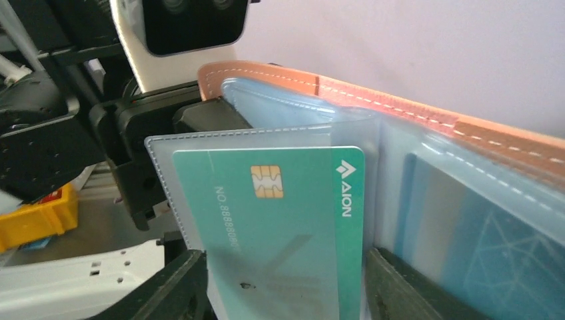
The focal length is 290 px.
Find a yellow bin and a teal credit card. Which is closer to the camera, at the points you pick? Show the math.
Yellow bin: at (44, 219), depth ≈ 52.5 cm
Teal credit card: at (275, 198), depth ≈ 8.3 cm
Comparison: 8.3 < 52.5
Answer: teal credit card
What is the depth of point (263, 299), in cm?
10.7
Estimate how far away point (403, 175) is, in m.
0.071
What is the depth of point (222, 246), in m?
0.098
